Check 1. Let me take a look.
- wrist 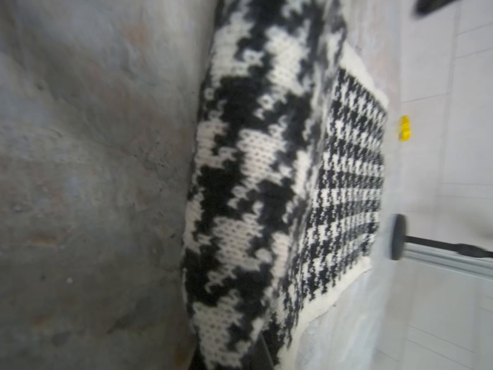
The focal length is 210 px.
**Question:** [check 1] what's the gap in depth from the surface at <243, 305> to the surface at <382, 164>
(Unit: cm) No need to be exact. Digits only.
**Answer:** 32

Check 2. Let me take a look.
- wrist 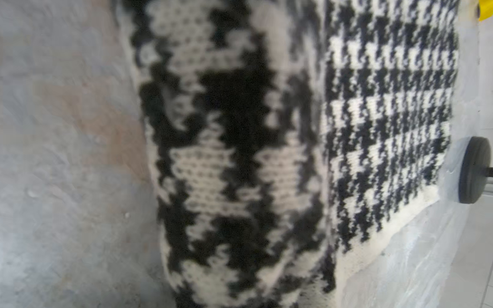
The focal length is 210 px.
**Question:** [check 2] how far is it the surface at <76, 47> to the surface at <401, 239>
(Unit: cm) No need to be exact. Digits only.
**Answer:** 33

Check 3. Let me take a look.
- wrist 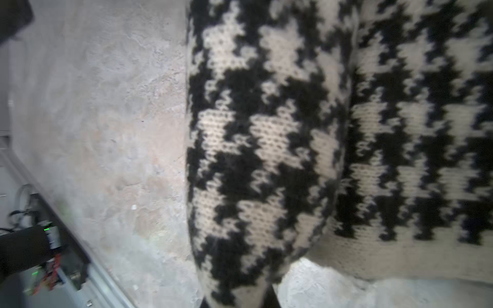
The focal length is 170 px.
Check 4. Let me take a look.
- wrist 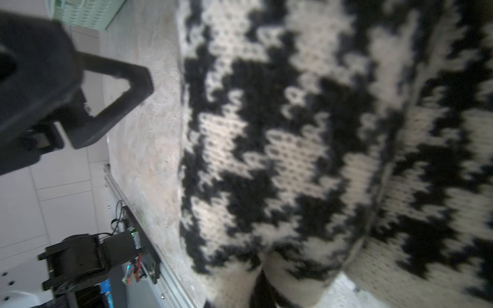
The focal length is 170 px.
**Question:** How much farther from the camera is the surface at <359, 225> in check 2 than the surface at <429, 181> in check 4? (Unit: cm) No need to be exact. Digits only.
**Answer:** 10

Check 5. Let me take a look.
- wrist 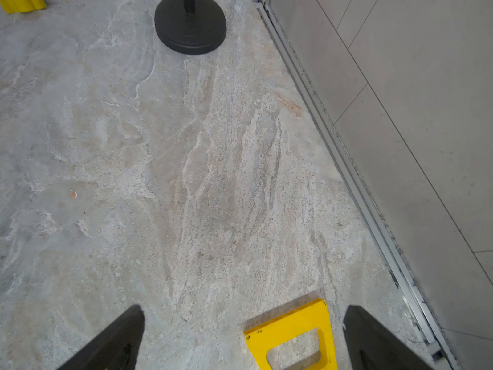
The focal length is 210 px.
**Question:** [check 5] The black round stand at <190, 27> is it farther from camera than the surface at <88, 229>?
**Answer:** yep

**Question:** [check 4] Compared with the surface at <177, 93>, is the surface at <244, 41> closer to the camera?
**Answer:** yep

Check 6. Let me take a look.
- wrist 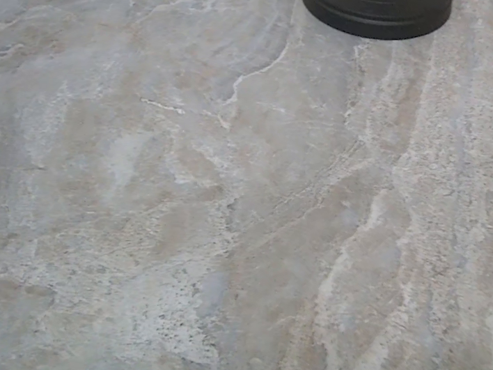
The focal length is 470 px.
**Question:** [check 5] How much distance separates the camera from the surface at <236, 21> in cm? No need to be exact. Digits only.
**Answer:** 39

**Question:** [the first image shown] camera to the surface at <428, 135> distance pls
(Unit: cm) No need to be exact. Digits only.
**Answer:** 53

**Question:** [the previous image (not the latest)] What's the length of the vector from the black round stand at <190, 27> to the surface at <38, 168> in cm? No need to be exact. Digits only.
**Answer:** 29

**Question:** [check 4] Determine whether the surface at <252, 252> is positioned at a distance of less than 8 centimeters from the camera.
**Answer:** yep

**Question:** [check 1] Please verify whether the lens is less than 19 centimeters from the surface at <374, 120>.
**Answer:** nope

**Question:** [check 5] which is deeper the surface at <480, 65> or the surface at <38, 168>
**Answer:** surface at <38, 168>

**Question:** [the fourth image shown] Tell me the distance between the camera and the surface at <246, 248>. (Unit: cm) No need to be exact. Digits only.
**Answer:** 6

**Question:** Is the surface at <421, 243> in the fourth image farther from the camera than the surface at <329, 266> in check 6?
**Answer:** nope

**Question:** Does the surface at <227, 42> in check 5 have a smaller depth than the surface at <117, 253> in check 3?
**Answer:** nope

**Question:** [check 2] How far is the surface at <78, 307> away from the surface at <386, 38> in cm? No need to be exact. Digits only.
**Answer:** 21

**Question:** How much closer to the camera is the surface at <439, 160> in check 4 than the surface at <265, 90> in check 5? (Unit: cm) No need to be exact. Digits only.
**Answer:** 27

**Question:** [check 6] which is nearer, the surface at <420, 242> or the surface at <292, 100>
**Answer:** surface at <420, 242>

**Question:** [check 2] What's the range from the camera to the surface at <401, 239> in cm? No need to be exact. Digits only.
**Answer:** 26

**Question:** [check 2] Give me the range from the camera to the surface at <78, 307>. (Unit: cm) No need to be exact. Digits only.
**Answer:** 6

